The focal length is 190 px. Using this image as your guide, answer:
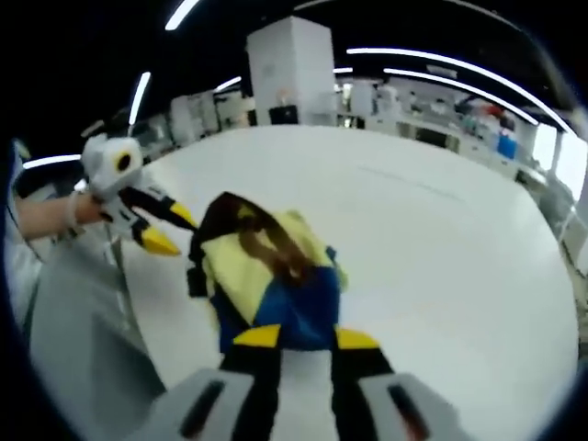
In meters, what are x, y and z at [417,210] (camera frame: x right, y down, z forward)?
(0.210, -0.046, 0.305)

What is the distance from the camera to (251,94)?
2636 mm

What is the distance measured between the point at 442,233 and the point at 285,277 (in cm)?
26.3

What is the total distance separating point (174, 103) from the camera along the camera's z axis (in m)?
3.615

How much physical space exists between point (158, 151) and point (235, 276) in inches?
224.56

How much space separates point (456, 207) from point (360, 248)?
266mm

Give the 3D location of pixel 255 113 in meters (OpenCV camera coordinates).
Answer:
(-0.835, -2.214, 2.885)

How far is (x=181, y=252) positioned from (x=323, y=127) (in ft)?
3.577

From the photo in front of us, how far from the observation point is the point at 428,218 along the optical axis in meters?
0.288

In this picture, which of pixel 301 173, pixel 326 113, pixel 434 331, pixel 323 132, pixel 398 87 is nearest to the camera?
pixel 434 331

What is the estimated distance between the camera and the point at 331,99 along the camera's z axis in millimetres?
2210

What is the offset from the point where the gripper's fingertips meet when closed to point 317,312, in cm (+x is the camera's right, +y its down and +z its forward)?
(0.0, 0.2, 0.9)

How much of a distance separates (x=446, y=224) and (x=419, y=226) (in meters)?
0.066

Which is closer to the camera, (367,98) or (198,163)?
(198,163)

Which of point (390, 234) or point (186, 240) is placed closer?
point (390, 234)

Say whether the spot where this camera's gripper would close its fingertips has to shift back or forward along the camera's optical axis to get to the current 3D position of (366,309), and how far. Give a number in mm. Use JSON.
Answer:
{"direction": "forward", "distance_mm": 53}

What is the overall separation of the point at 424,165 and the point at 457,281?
45.0 cm

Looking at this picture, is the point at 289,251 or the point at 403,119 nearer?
the point at 289,251

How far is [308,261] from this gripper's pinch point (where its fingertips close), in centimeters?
5.3

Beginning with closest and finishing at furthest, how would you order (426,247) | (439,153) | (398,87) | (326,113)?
(426,247) → (439,153) → (326,113) → (398,87)

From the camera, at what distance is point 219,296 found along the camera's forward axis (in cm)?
15.5

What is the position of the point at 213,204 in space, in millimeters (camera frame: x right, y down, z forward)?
(-104, -38, 207)

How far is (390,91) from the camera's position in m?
1.640

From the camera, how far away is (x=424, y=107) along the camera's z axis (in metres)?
3.263

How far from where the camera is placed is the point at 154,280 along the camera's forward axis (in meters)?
0.232

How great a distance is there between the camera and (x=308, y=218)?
1.017 feet

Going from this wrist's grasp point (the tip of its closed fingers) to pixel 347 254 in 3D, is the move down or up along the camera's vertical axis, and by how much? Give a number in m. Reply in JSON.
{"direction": "up", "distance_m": 0.032}
